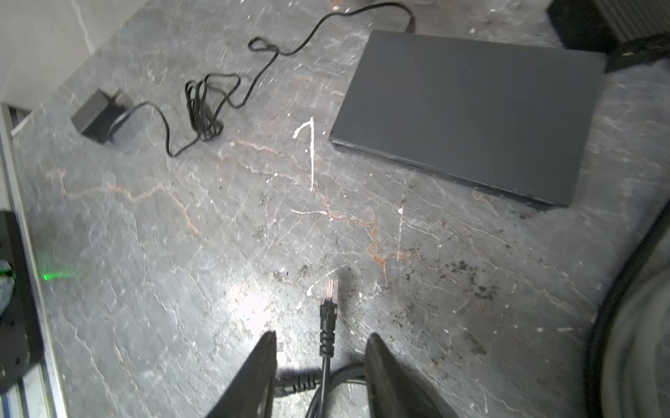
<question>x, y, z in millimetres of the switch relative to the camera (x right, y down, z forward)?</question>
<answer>(104, -62, 166)</answer>
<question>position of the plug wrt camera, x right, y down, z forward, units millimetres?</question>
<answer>(8, 59, 183)</answer>
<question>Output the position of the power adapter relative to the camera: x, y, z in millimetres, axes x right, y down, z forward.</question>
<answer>(-257, -101, 269)</answer>
